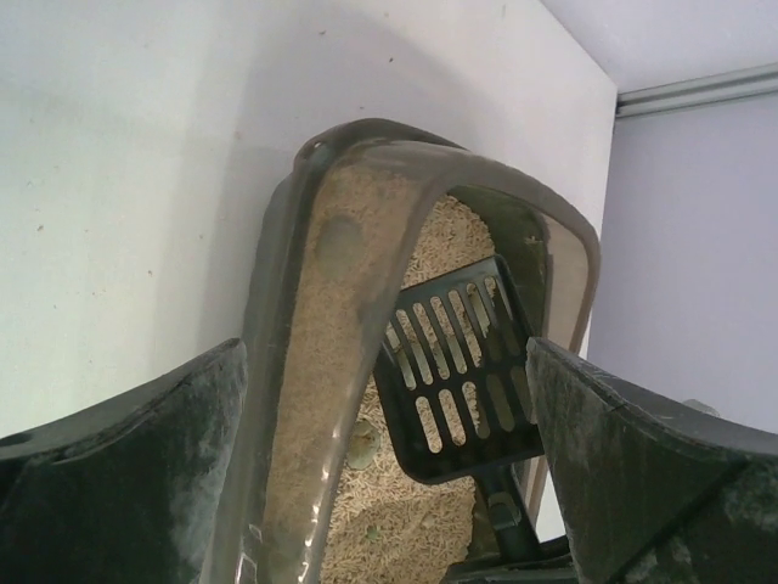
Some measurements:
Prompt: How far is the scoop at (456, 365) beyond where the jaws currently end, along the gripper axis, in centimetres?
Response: around 6.0 cm

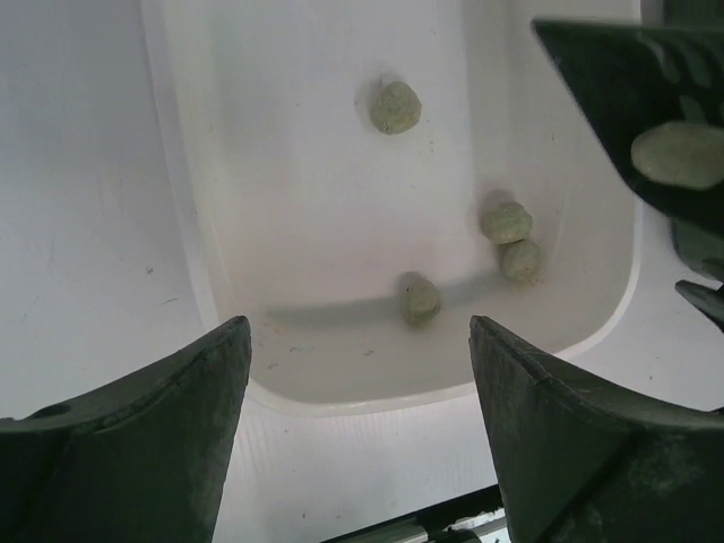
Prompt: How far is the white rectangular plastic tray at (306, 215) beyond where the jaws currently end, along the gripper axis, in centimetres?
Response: around 13.6 cm

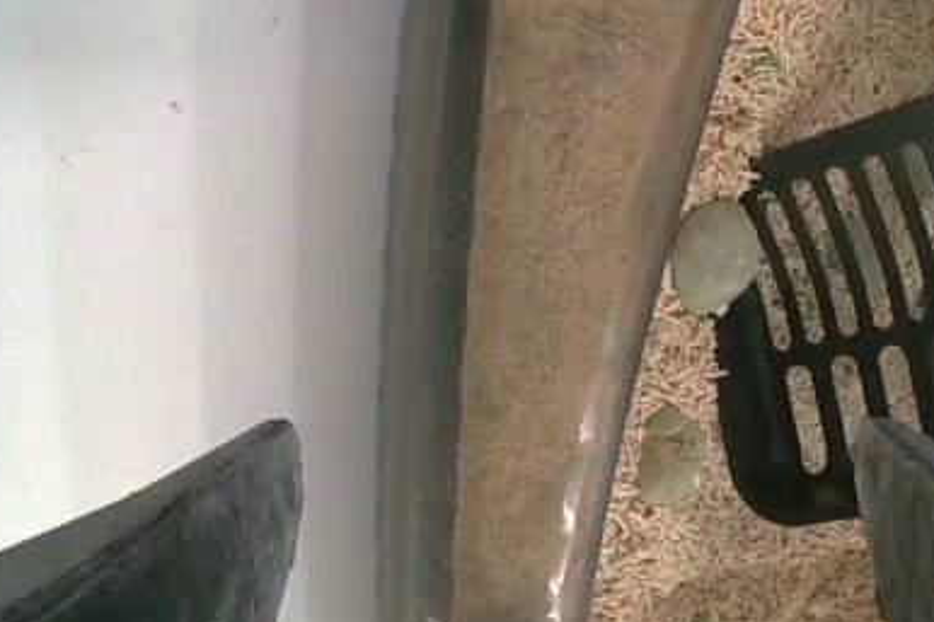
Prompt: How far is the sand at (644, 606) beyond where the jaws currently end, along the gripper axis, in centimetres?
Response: around 4.6 cm

